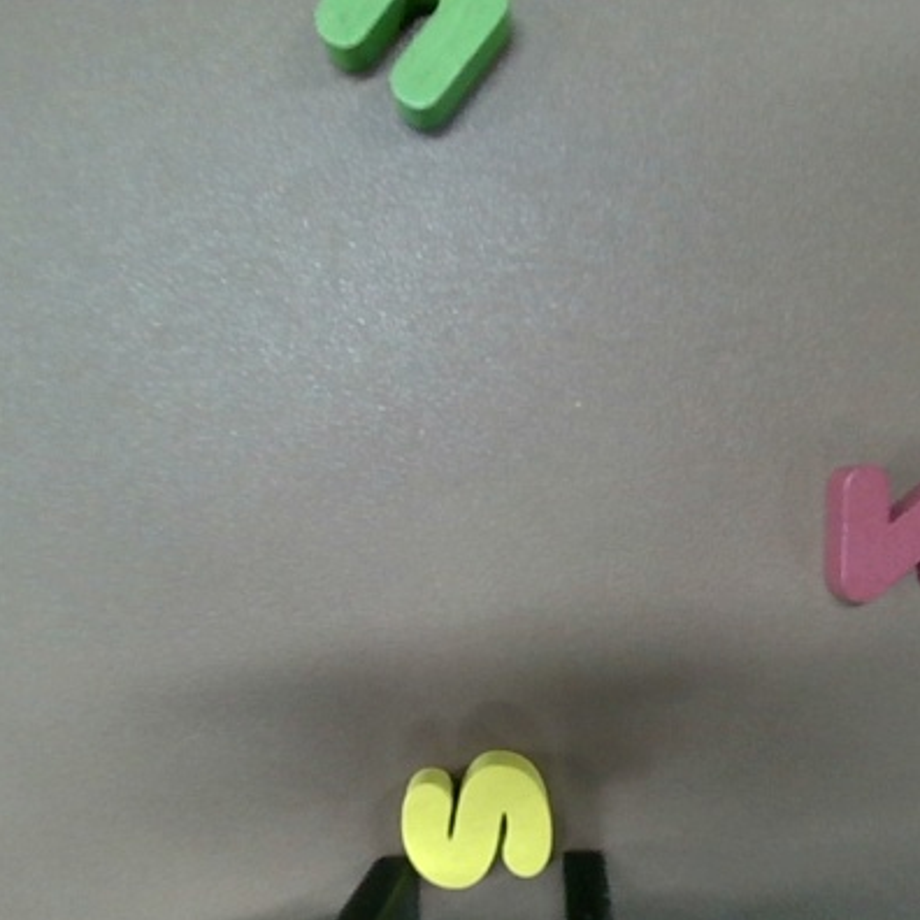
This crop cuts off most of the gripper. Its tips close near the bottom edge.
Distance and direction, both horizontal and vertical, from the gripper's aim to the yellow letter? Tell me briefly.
Just 0.5 cm left and 1.9 cm up.
